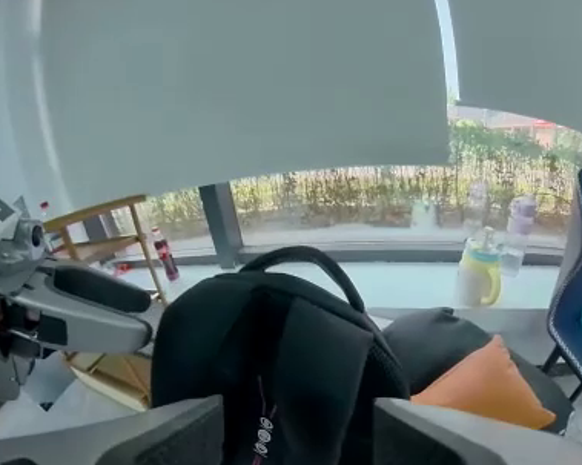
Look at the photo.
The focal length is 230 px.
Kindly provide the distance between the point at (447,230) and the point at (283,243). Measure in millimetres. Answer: It comes to 773 millimetres.
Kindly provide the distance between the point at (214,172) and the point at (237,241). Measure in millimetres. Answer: It comes to 354 millimetres.
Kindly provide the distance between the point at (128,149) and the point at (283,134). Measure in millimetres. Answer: It comes to 709 millimetres.
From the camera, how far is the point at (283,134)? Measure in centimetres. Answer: That's 76.8 centimetres.
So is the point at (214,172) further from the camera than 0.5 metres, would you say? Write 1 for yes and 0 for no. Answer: 1
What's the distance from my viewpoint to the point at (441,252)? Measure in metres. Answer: Estimated at 0.846 metres.
